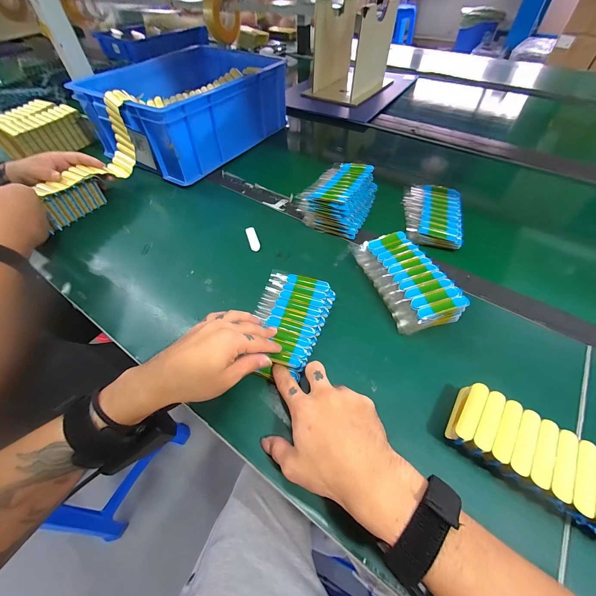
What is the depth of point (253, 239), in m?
0.474
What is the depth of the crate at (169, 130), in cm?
66.2
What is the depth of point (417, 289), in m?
0.376
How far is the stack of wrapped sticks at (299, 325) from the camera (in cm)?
36.9
